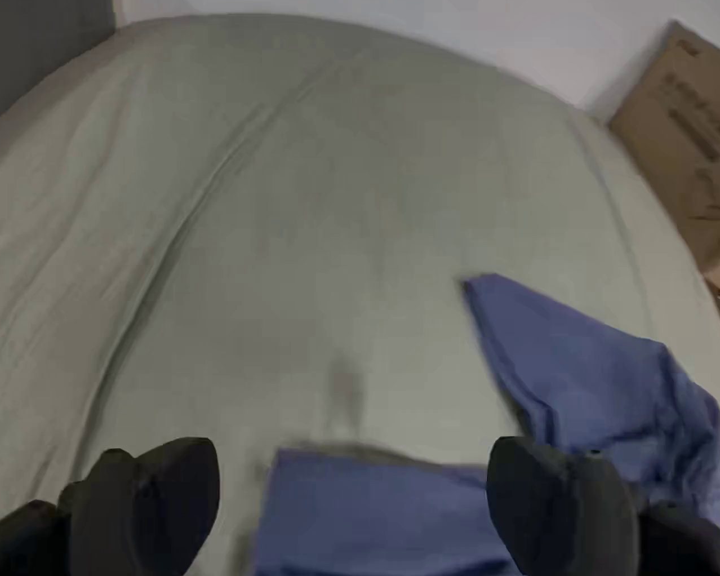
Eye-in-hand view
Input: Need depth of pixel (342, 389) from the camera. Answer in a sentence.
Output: From where the picture was taken, pixel (342, 389) is about 18.0 cm away.
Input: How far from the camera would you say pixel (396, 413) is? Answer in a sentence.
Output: The depth of pixel (396, 413) is 17.9 cm.
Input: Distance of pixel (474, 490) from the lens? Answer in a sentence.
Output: The range from the camera to pixel (474, 490) is 16.2 cm.
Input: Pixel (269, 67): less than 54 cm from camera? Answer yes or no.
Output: Yes
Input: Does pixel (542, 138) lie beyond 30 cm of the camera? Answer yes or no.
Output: Yes
